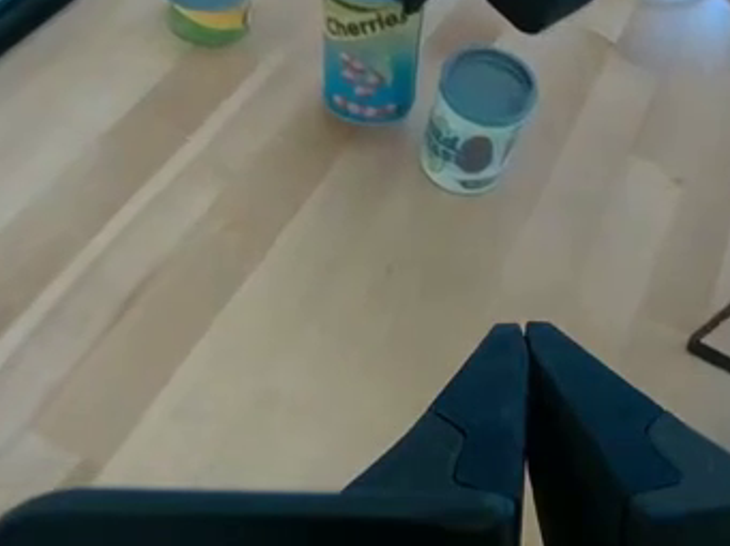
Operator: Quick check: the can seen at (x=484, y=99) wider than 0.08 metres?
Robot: No.
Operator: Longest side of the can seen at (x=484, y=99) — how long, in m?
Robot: 0.099 metres.
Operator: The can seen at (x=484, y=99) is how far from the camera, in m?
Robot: 0.450 metres.
